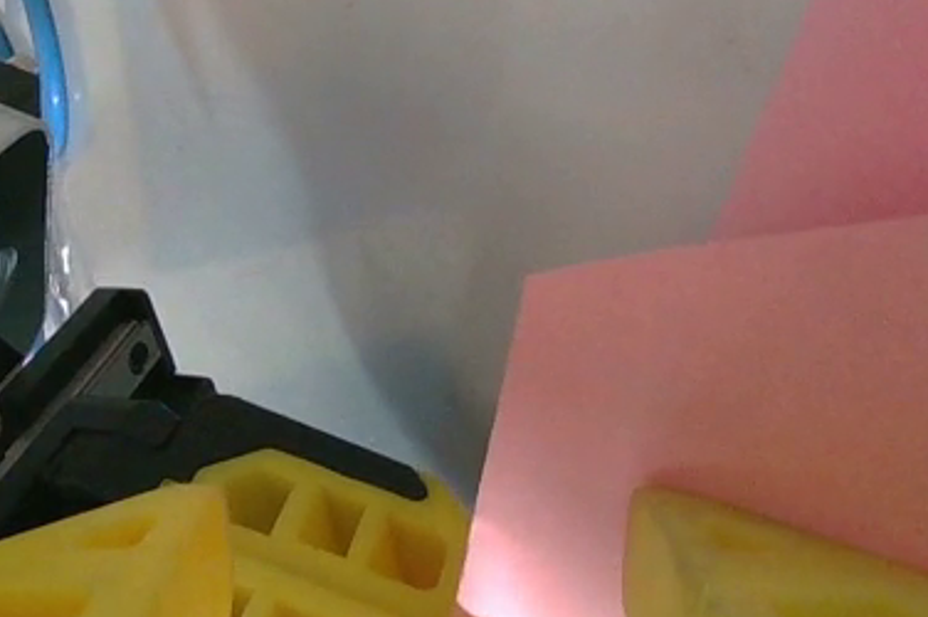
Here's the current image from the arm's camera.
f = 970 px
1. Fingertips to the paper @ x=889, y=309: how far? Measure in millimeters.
50 mm
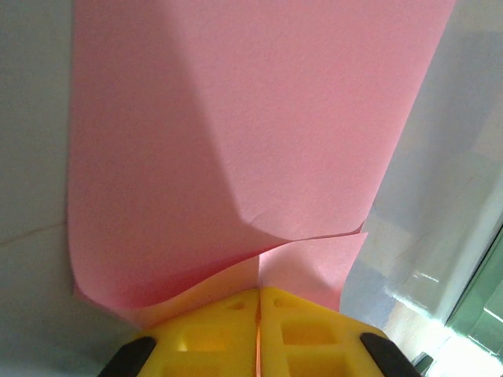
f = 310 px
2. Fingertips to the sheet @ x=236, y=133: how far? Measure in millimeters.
55 mm
